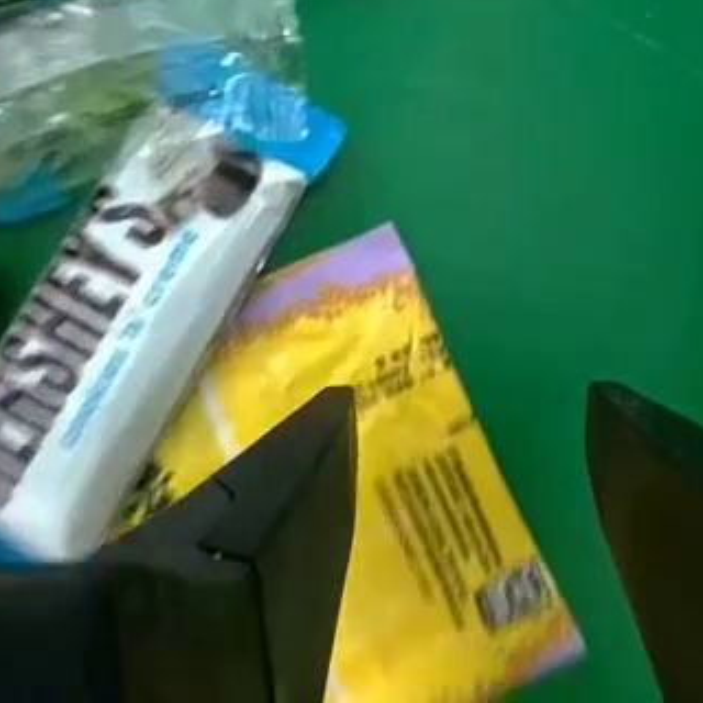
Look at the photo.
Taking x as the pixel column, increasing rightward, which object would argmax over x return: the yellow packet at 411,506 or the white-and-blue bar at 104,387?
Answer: The yellow packet.
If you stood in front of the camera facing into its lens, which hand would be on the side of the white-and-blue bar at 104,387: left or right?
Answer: Right.
